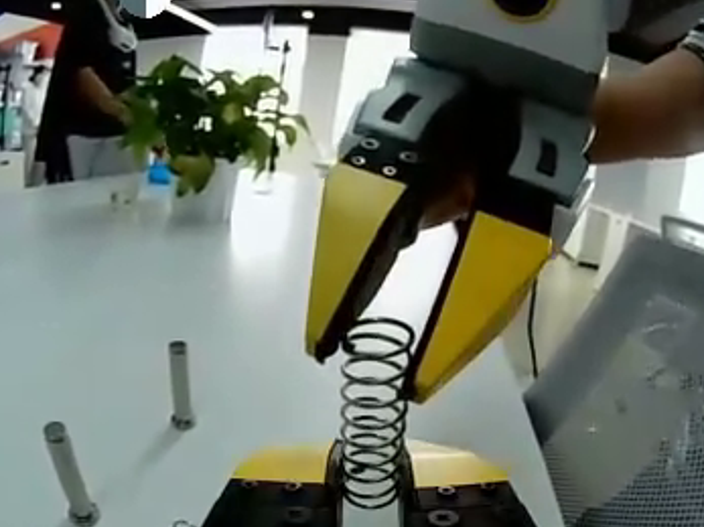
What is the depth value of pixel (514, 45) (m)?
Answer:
Roughly 0.137m from the viewpoint.
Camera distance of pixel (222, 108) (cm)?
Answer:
It's about 69.2cm away.
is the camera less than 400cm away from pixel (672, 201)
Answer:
yes
